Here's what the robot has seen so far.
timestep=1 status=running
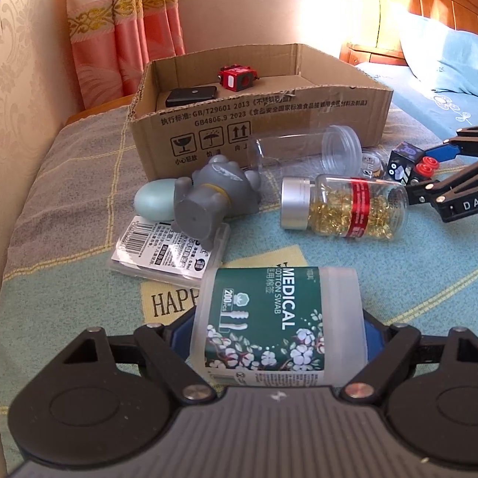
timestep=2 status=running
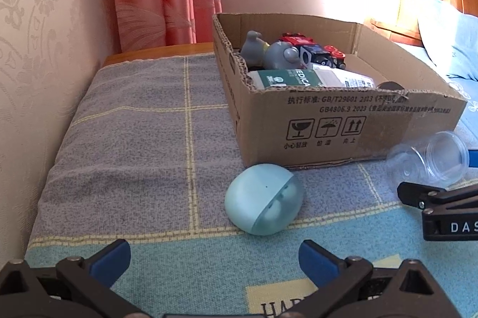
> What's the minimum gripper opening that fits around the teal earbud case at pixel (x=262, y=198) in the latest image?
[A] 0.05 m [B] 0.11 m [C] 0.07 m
[A]
